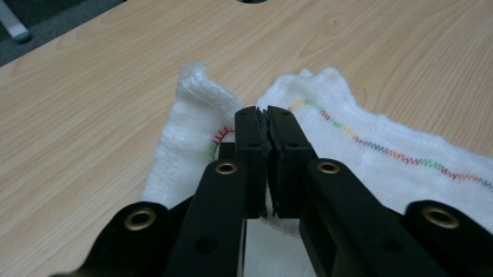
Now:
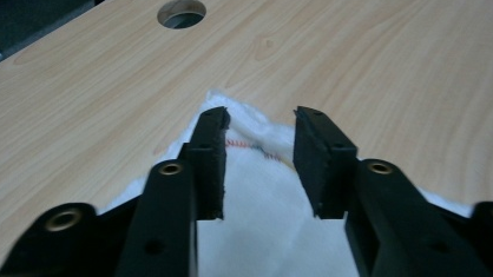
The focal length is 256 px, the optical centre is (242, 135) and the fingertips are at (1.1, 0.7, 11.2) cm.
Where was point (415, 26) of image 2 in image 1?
[471, 17]
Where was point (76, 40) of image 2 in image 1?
[155, 6]
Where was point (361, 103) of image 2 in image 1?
[424, 79]
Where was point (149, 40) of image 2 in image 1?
[224, 11]
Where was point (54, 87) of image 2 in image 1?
[141, 45]
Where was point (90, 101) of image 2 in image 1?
[176, 59]
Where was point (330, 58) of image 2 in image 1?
[393, 39]
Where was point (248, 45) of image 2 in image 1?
[317, 22]
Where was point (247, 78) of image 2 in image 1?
[319, 50]
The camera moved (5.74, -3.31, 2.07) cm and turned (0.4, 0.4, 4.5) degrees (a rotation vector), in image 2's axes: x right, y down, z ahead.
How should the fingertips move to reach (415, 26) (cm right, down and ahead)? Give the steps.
Same point in image 1: (471, 17)
Lens distortion: small
Without the rotation = (471, 17) rotated by (-0.4, -0.4, -4.5) degrees = (457, 3)
Parallax in x = 457 − 415 = 42 px
Pixels from centre = 457 − 242 = 215 px
Depth = (focal length × move right − pixels from centre × move ahead) ÷ parallax = (256 × 5.74 − 215 × 2.07) ÷ 42 = (1469.44 − 445.05) ÷ 42 = 1024.39 ÷ 42 = 24.4 cm
Right of the camera ≈ 16.7 cm
Down from the camera ≈ -10.4 cm
Offset = (right, down, depth) − fingertips = (16.7, -10.4, 24.4) − (1.1, 0.7, 11.2) = (15.6, -11.1, 13.2) cm
Between the fingers? no
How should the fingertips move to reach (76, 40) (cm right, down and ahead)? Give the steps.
Same point in image 1: (155, 6)
Lens distortion: small
Without the rotation = (155, 6) rotated by (-0.4, -0.4, -4.5) degrees = (144, 15)
Parallax in x = 144 − 76 = 68 px
Pixels from centre = 144 − 242 = -98 px
Depth = (focal length × move right − pixels from centre × move ahead) ÷ parallax = (256 × 5.74 − (-98) × 2.07) ÷ 68 = (1469.44 − (-202.86)) ÷ 68 = 1672.3 ÷ 68 = 24.6 cm
Right of the camera ≈ -16.2 cm
Down from the camera ≈ -9.2 cm
Offset = (right, down, depth) − fingertips = (-16.2, -9.2, 24.6) − (1.1, 0.7, 11.2) = (-17.3, -9.9, 13.4) cm
Between the fingers? no
